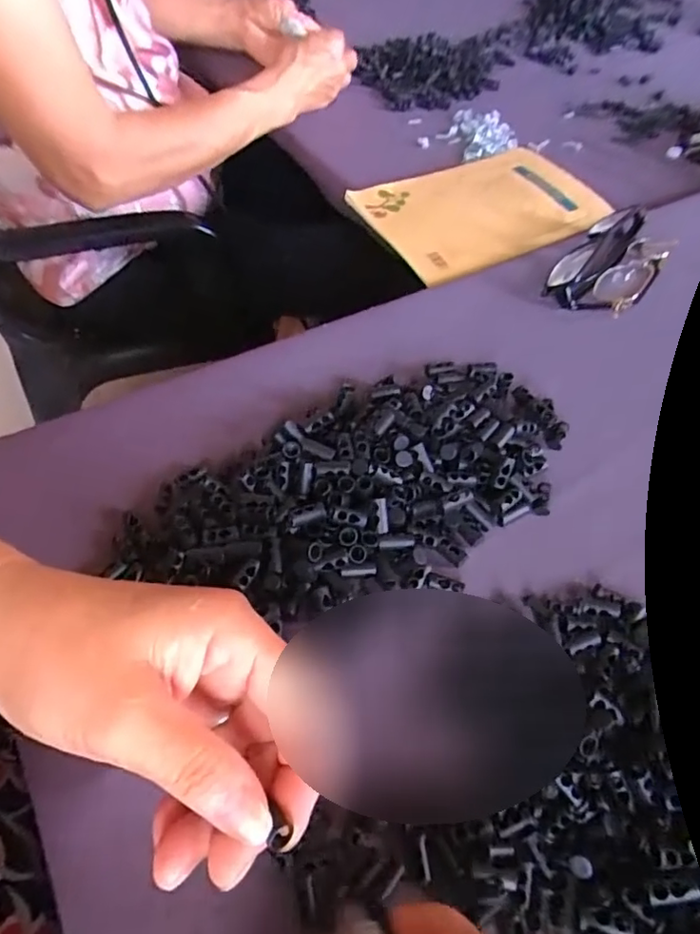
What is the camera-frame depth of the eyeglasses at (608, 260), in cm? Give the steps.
Opposite edges: (646, 215), (558, 306)
Actual span across the line of sight ≈ 10.0 cm
Span in the image = sqrt((646 - 558)^2 + (306 - 215)^2) = 127 px
Focal length ≈ 570 px
Depth = focal length * actual span / span in the image = 570 * 10.0 / 127 = 44.9 cm
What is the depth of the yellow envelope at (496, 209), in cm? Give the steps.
Opposite edges: (345, 192), (613, 209)
Actual span across the line of sight ≈ 24.3 cm
Span in the image = sqrt((613 - 345)^2 + (209 - 192)^2) = 269 px
Depth = focal length * actual span / span in the image = 570 * 24.3 / 269 = 51.5 cm
